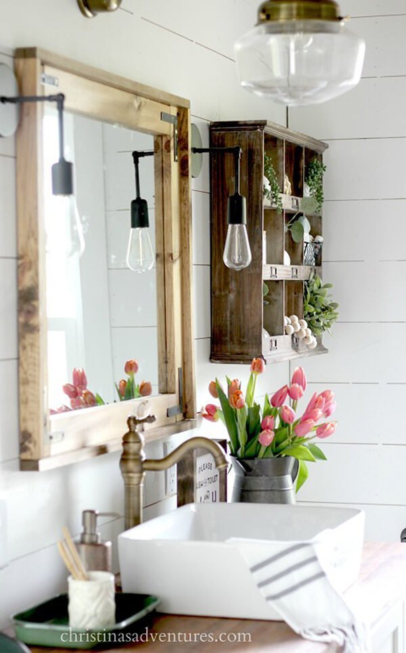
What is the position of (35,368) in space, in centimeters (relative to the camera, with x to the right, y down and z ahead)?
(-30, 8, 171)

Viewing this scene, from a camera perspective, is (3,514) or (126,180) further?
(126,180)

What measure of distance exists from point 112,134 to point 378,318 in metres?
1.46

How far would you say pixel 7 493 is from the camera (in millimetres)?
1689

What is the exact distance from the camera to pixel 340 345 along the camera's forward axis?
321 cm

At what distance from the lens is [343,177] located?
3.20 metres

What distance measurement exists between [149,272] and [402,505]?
1.46 m

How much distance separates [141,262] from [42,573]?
0.72 meters

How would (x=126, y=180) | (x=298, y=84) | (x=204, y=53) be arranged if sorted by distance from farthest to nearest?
(x=204, y=53), (x=126, y=180), (x=298, y=84)

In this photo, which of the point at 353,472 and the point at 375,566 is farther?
the point at 353,472

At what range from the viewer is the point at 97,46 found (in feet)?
6.45

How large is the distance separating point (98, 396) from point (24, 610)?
0.46m

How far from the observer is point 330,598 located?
1634 mm

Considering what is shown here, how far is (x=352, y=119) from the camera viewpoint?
319 cm

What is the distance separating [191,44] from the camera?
96.5 inches

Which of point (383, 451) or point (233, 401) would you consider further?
point (383, 451)

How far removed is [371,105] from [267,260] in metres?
0.78

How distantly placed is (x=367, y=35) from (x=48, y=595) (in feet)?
7.13

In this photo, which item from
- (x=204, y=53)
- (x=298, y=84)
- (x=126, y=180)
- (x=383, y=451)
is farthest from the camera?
(x=383, y=451)

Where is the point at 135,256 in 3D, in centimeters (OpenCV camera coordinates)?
(-15, -16, 212)

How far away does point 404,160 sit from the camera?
315 cm

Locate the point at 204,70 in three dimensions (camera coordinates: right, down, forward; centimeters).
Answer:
(0, -68, 253)

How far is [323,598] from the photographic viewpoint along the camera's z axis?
164 centimetres
